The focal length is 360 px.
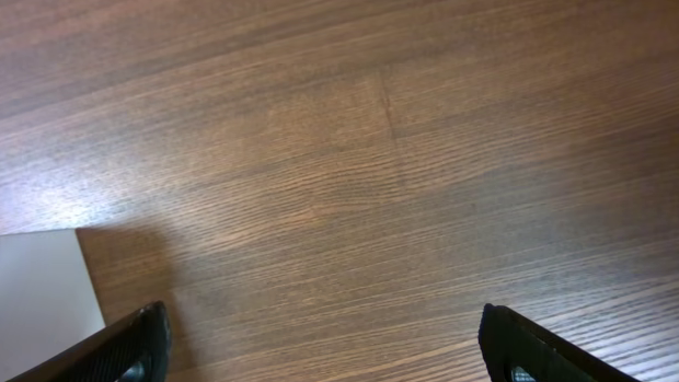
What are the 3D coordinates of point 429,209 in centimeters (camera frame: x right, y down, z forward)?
(7.1, 1.5, 27.9)

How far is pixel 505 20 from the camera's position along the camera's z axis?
0.938ft

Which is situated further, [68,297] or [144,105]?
[144,105]

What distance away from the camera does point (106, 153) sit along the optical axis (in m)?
0.283

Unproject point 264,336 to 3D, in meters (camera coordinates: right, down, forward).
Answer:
(-0.059, 0.114, 0.276)

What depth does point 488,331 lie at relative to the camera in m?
0.092

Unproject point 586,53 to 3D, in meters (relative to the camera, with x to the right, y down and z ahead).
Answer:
(0.198, -0.111, 0.284)

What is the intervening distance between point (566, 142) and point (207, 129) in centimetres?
28.6

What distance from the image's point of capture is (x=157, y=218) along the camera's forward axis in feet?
0.919

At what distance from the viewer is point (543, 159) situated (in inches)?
11.04

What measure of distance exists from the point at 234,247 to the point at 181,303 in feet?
0.200

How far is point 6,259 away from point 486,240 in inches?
12.83

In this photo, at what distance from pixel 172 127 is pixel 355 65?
15.6cm

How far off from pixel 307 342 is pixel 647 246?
0.274 meters

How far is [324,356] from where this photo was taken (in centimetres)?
27.5

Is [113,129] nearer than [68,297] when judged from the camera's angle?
No

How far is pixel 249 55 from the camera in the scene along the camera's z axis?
28.6 centimetres

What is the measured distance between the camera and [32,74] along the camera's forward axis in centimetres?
28.6

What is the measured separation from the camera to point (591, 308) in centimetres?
27.5

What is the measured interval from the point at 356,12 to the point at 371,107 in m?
0.080
